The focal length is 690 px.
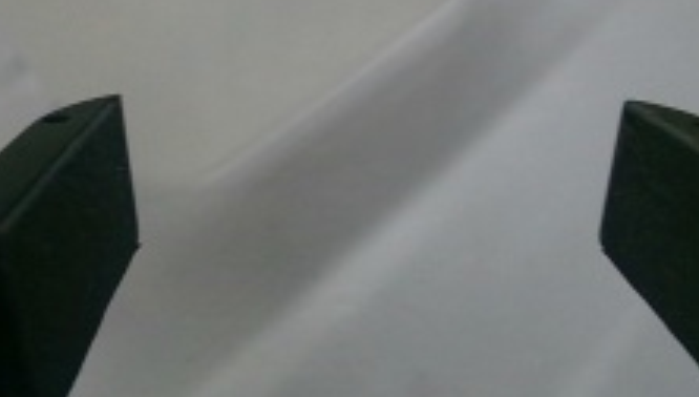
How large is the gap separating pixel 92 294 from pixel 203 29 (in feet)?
0.198

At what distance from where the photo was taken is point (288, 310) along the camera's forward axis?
0.161 m

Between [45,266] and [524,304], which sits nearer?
[45,266]

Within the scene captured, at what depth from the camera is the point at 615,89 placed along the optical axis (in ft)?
0.615

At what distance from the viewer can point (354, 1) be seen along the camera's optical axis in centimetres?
16.2

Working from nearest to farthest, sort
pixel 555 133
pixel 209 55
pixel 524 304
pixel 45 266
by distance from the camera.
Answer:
pixel 45 266 < pixel 209 55 < pixel 524 304 < pixel 555 133

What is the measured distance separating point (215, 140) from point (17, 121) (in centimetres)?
6.9

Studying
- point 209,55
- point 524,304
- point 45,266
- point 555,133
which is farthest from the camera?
point 555,133

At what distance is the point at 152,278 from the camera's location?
16.7cm

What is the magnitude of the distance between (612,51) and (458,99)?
4.7 cm

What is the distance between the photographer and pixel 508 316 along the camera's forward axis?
15.8 centimetres

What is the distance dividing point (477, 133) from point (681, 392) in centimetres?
7.6

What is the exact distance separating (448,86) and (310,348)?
8.2 centimetres

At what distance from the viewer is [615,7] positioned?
20.2 centimetres

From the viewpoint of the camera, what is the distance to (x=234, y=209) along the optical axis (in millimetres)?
175

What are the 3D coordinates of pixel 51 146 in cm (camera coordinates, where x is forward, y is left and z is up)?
(8.5, 3.8, 0.7)

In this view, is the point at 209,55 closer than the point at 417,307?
Yes

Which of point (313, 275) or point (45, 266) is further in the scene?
point (313, 275)

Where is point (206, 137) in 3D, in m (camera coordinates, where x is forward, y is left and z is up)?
(0.164, 0.035, 0.015)

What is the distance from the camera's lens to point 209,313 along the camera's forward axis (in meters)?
0.162

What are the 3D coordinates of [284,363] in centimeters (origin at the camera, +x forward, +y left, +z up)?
(15.6, 1.5, -3.7)

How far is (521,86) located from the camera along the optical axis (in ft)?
0.621

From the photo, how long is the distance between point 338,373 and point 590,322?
5.7 centimetres
